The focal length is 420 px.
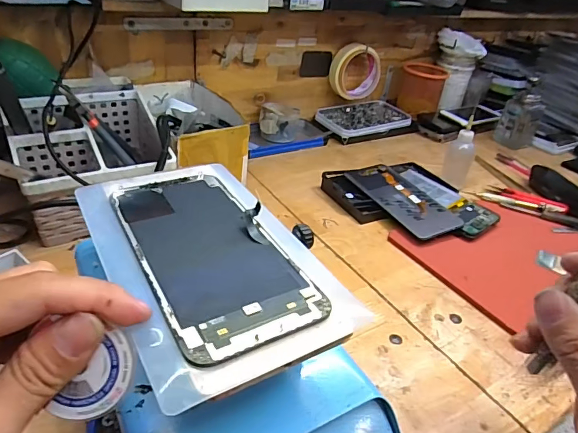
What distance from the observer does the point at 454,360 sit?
14.51 inches

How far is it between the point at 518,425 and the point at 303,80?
586 mm

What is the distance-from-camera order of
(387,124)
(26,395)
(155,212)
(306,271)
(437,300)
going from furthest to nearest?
(387,124) > (437,300) > (155,212) > (306,271) > (26,395)

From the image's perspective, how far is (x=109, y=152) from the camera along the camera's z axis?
46.8cm

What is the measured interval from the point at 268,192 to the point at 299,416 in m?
0.372

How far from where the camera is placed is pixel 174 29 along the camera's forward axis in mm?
565

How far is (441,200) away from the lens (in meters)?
0.547

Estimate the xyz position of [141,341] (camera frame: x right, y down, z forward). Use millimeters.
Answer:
(-65, 55, 187)

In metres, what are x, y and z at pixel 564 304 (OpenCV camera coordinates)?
(0.145, 0.046, 0.223)

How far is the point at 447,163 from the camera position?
0.616 m

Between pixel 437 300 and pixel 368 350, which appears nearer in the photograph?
pixel 368 350

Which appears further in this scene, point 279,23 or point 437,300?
point 279,23

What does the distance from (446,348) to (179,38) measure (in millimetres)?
504

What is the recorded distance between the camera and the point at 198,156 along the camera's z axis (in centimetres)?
49.3

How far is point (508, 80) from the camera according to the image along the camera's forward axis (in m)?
0.864

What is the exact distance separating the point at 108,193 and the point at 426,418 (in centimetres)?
27.9

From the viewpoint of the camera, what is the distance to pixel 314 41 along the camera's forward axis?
69.1 centimetres

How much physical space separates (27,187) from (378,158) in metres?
0.492

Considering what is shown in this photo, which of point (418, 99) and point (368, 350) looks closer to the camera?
point (368, 350)

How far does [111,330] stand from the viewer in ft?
0.607

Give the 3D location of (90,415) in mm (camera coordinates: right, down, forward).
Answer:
(-87, 87, 186)

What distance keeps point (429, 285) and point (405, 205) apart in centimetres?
12.1

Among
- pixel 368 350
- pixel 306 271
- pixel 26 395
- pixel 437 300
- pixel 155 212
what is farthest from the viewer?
pixel 437 300
